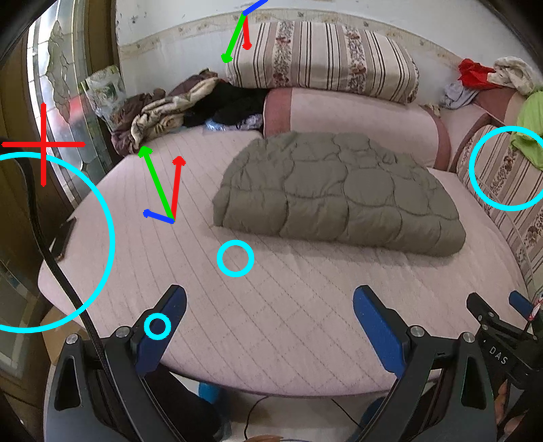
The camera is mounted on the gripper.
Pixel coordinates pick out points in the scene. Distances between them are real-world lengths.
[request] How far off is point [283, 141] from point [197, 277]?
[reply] The distance is about 13.4 inches.
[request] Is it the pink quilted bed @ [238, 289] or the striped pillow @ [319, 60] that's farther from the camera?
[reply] That would be the striped pillow.
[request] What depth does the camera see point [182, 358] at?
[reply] It's 8.6 inches away.
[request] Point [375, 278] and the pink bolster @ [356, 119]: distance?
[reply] 22.1 inches
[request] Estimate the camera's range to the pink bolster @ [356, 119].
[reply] It's about 23.8 inches away.
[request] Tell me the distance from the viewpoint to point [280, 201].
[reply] Maybe 12.1 inches.
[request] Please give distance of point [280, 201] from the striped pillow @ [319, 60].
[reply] About 23.7 inches, straight-line.
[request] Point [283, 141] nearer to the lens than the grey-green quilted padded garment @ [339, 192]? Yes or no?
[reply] no
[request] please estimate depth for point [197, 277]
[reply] About 11.7 inches.
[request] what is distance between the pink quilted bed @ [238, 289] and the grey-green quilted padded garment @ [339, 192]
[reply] That's roughly 8.2 inches.
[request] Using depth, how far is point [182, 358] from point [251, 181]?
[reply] Just about 11.2 inches.
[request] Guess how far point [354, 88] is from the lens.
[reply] It's roughly 23.0 inches from the lens.
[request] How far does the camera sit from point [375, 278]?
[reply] The depth is 11.8 inches.
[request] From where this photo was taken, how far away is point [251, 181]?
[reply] The depth is 13.0 inches.
